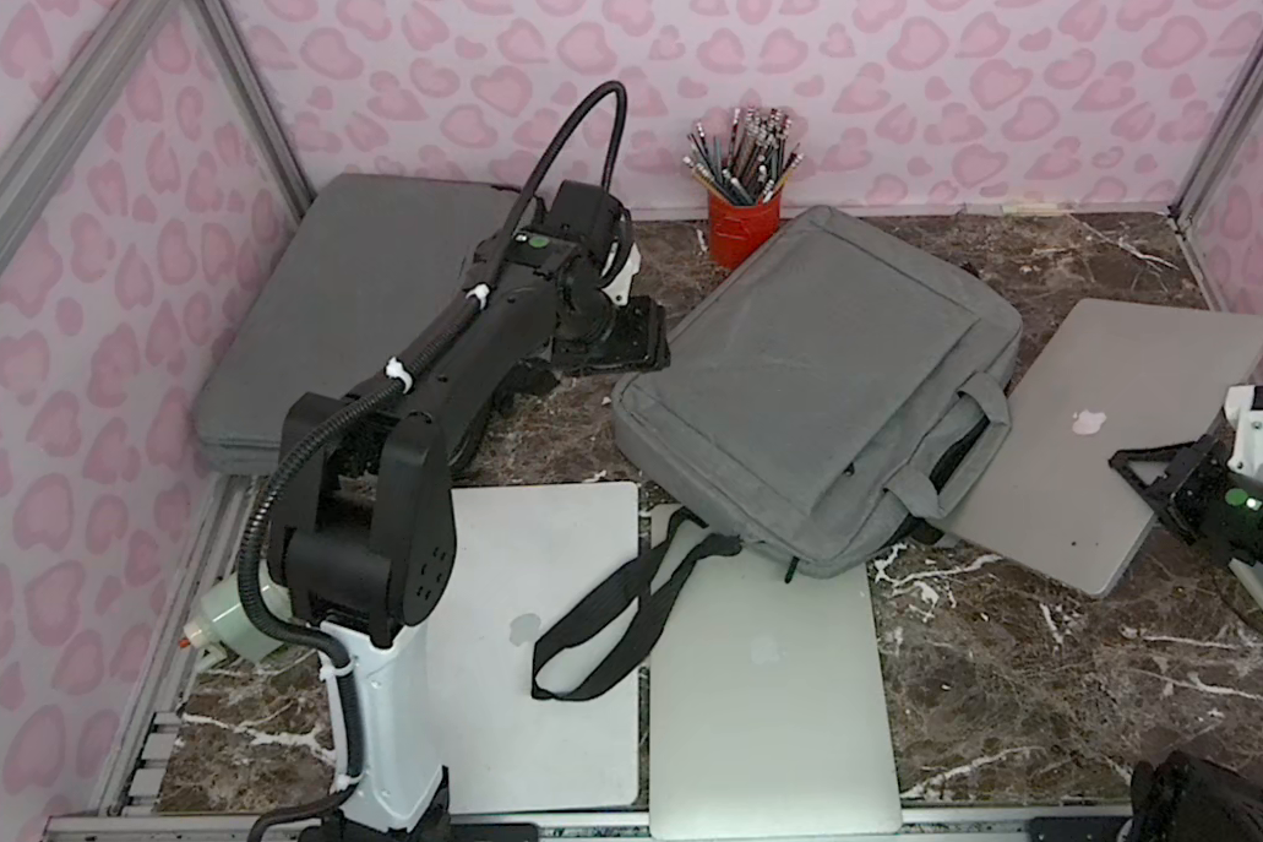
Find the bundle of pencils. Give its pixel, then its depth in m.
(746, 167), 1.113 m
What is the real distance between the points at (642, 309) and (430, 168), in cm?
50.8
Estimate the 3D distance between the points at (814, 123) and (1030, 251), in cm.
32.7
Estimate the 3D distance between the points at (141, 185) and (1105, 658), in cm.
105.2
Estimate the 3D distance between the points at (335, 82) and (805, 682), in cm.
86.2
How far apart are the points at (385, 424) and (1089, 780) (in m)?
0.679
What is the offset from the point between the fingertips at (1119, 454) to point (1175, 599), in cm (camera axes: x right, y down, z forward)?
9.3, 15.7, 8.3
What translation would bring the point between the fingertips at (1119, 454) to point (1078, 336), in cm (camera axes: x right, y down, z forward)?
3.6, -9.6, 17.6
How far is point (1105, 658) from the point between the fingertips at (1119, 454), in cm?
20.8
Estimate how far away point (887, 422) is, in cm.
95.2
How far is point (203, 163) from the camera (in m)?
1.037
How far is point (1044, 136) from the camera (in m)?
1.181
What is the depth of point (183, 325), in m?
0.994
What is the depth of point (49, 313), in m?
0.798
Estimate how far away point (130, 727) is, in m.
0.878
